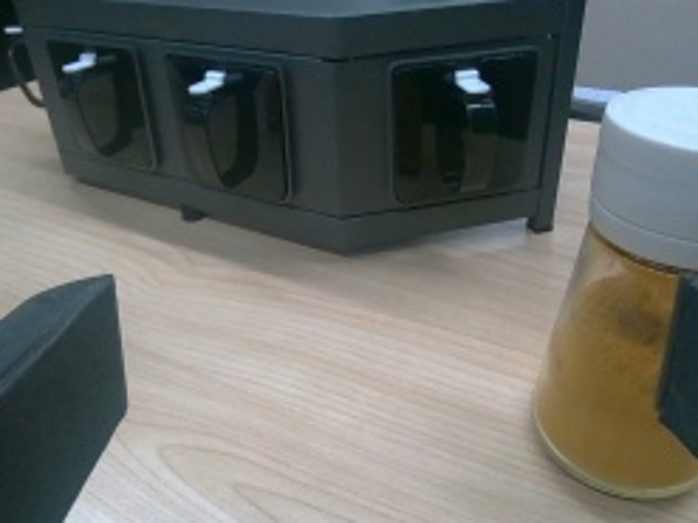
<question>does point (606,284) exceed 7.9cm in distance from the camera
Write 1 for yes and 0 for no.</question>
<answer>1</answer>
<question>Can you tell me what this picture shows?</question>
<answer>A dark angled rack with black containers set into its front stands on a light wooden table, with a glass jar of yellowish-brown powder to the right and dark gripper fingers at the edges.</answer>
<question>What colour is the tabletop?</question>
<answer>The tabletop is a light wood tan.</answer>
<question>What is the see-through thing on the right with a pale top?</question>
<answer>A jar of powder, perhaps a spice</answer>
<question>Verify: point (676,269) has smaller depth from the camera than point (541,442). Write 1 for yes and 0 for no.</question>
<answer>1</answer>
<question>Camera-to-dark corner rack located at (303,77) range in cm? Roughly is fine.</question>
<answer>31cm.</answer>
